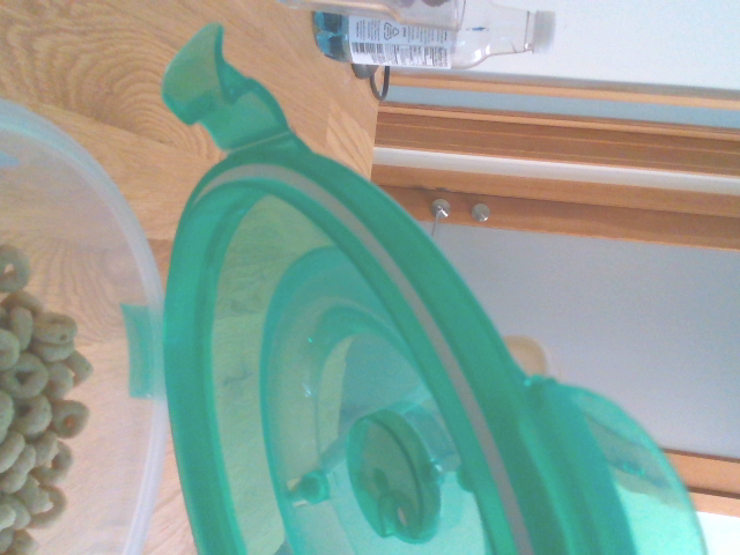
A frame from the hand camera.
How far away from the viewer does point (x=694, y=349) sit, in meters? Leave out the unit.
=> 2.252
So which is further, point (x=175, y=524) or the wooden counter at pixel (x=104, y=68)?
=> point (x=175, y=524)
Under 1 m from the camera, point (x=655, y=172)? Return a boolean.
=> false
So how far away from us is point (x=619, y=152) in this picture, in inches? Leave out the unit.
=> 84.4
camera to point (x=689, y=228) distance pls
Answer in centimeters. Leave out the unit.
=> 229.5
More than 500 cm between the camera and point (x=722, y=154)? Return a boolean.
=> false
